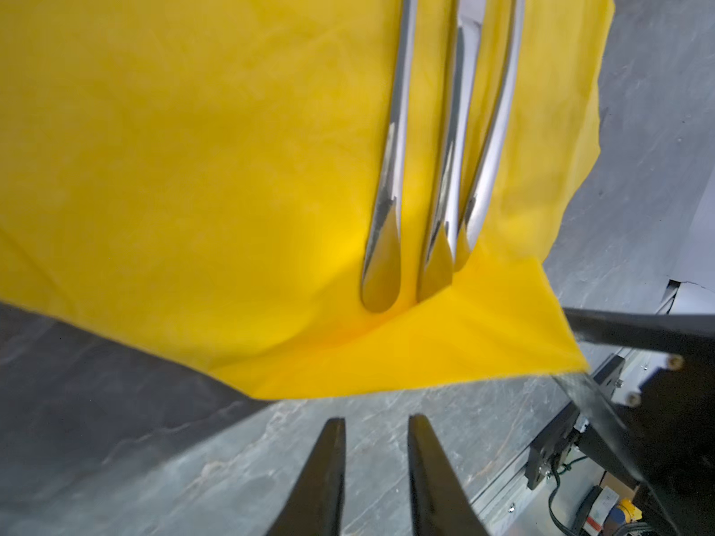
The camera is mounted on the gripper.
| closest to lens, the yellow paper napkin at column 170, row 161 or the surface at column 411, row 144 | yellow paper napkin at column 170, row 161 |
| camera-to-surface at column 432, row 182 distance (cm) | 11 |
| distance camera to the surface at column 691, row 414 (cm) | 10 |
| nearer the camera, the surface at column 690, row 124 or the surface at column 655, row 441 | surface at column 655, row 441 |
